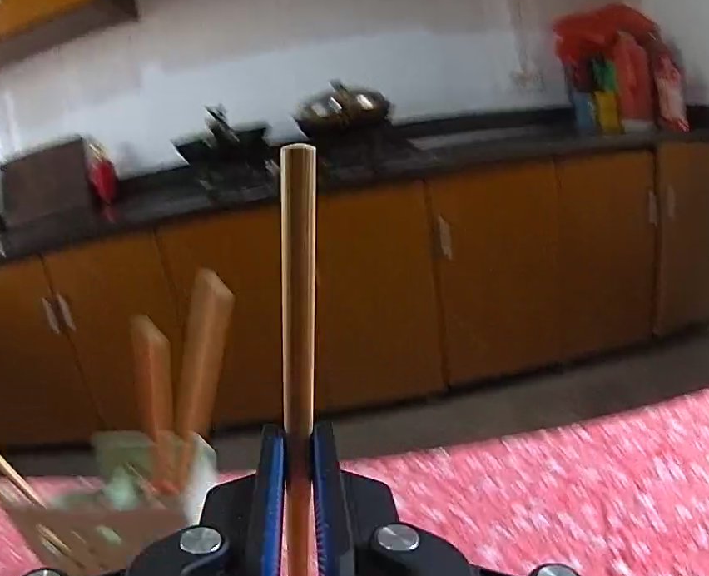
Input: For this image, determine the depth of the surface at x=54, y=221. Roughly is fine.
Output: 166 cm
